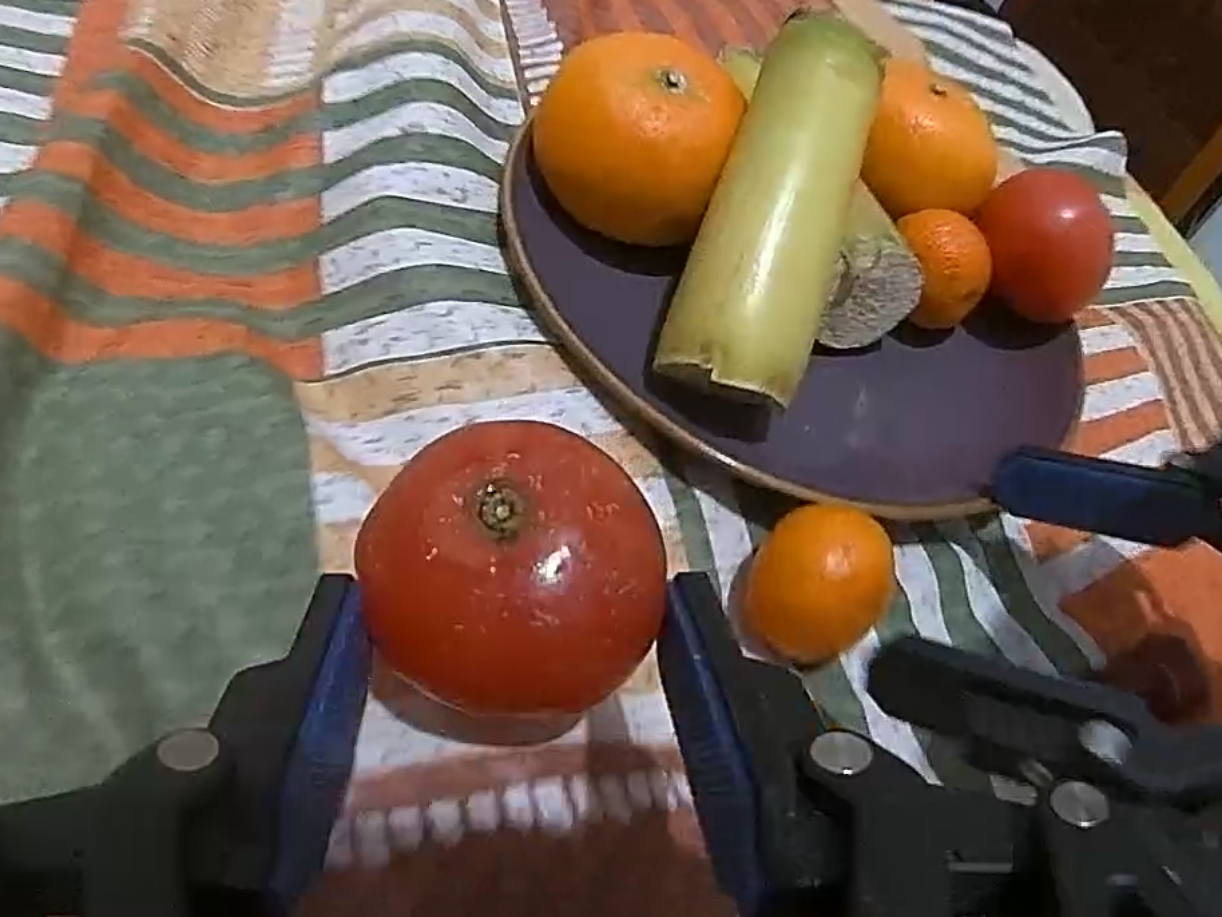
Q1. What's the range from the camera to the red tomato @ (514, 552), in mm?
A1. 106

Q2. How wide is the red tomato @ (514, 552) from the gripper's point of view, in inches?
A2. 1.7

